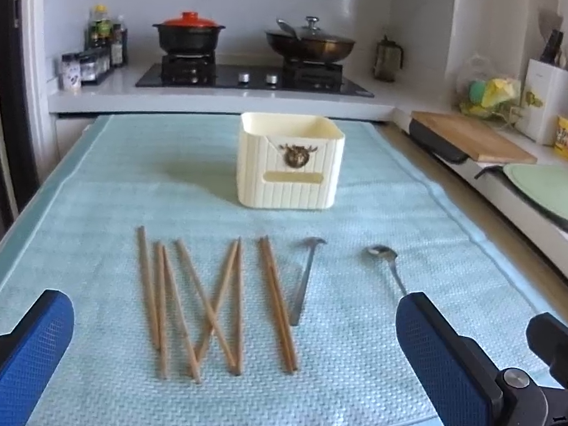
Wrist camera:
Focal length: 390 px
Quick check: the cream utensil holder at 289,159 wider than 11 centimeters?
Yes.
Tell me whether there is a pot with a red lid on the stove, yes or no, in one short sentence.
Yes, a dark pot with a red lid is on the stove.
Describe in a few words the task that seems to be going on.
Sorting utensils into a holder
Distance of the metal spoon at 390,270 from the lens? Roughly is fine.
Roughly 49 centimeters.
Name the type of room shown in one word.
Kitchen
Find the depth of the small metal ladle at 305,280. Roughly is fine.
Roughly 46 centimeters.
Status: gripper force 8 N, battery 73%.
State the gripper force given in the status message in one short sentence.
The gripper force is 8 N.
